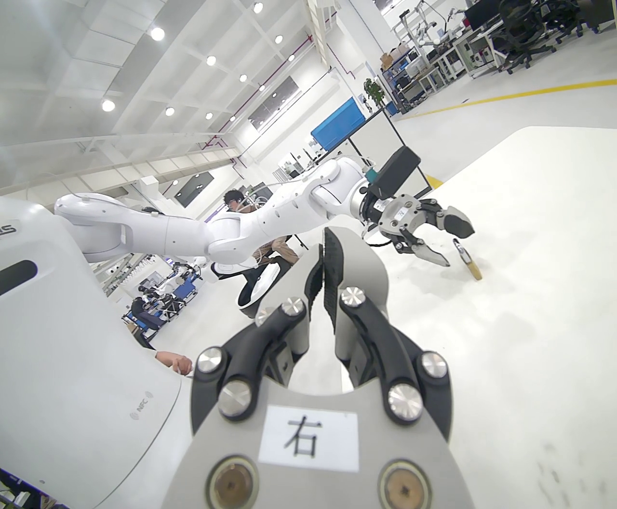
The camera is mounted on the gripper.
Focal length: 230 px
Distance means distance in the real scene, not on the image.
How far is the spot at pixel column 322, row 87 located from the spot at pixel column 526, row 341? Answer: 7.14 m
Are the camera and the spot at pixel column 322, row 87 more than 10 m apart? Answer yes or no. Answer: No
Now find how far the spot at pixel column 448, row 331 is from the spot at pixel column 441, row 19. Answer: 7.49 m
Guess how far the spot at pixel column 261, row 74 is from the lens. Answer: 5.90 m
Give me the depth of the spot at pixel column 441, row 19. Answer: 4.88 m
